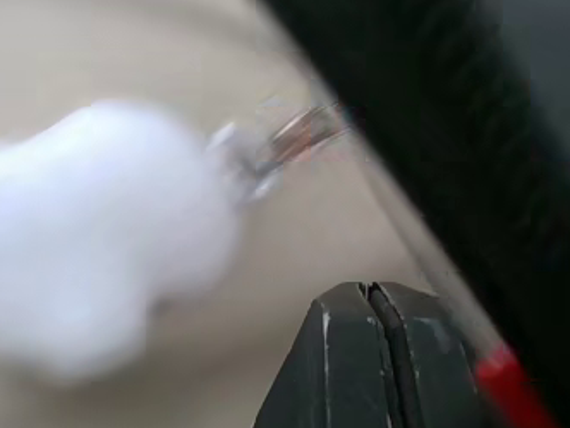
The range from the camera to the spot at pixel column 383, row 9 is 0.052 m.
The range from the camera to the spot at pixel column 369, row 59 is 0.054 m.
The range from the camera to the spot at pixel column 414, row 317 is 0.078 m.
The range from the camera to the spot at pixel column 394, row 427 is 0.064 m.
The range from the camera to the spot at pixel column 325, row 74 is 0.058 m.
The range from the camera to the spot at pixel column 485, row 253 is 0.059 m.
